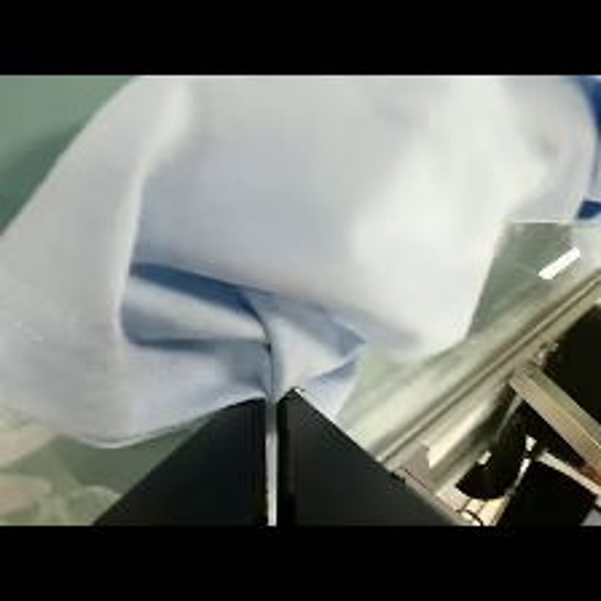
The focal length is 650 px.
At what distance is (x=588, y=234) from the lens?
486 mm

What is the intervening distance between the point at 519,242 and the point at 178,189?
28.0 centimetres

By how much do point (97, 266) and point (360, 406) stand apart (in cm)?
22.6

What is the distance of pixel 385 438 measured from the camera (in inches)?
16.14

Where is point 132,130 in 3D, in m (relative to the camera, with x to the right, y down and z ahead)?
(-0.032, -0.039, 0.140)

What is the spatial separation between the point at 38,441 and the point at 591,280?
0.537 m

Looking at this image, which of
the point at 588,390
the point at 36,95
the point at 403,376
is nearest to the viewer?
the point at 36,95

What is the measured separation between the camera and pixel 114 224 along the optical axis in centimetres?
14.2

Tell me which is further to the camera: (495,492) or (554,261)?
(495,492)

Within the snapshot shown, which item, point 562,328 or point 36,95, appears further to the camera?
point 562,328

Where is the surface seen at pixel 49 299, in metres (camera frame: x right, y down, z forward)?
(-0.052, -0.003, 0.146)

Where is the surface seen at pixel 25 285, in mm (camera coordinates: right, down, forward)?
(-57, -6, 143)

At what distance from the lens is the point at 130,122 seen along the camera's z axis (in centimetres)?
13.9

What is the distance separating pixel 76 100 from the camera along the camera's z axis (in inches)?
5.16

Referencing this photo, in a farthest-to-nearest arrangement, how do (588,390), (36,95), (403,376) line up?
1. (588,390)
2. (403,376)
3. (36,95)

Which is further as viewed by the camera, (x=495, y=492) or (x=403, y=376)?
(x=495, y=492)

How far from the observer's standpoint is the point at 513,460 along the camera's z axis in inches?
23.31

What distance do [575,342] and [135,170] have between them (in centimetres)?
49.4

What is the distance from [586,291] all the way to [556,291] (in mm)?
84

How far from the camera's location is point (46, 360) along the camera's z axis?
155mm

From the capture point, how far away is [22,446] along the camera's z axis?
17.4 centimetres

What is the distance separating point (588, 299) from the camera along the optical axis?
570 mm

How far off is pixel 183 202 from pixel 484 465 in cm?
52.5
